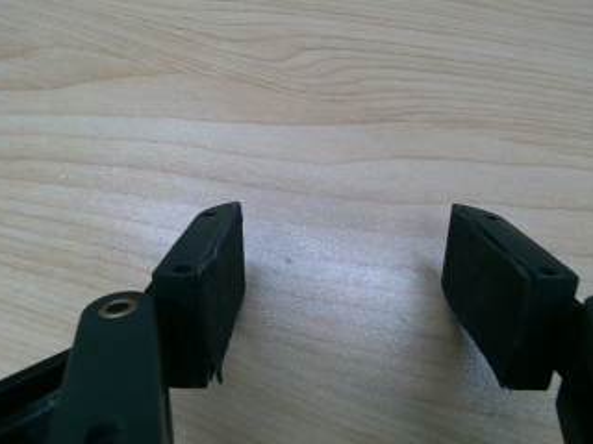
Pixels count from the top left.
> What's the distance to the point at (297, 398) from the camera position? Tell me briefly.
The point at (297, 398) sits 93 millimetres from the camera.
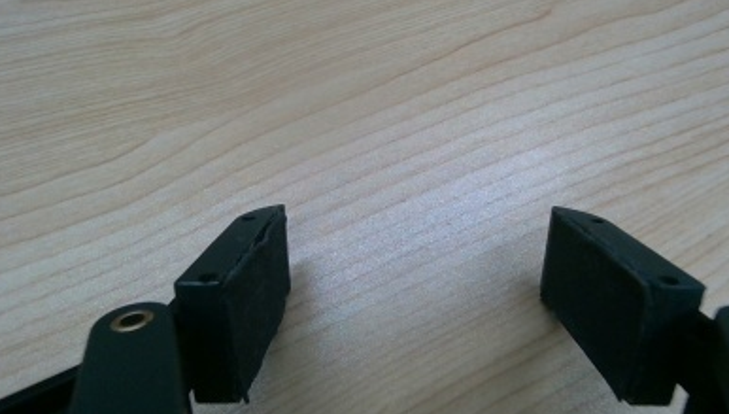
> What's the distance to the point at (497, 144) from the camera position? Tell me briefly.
The point at (497, 144) sits 128 millimetres from the camera.
